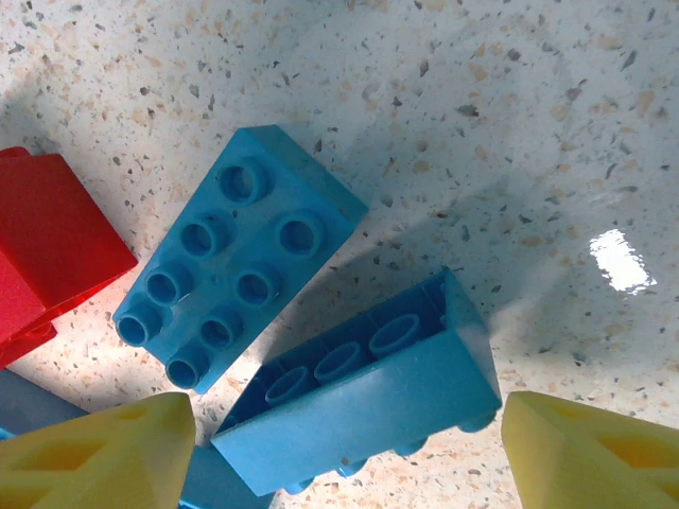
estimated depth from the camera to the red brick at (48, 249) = 10 cm
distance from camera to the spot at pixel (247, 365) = 13 cm
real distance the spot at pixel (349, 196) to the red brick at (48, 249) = 8 cm
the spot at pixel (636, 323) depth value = 10 cm
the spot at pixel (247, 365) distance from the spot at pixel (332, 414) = 5 cm
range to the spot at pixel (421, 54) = 9 cm
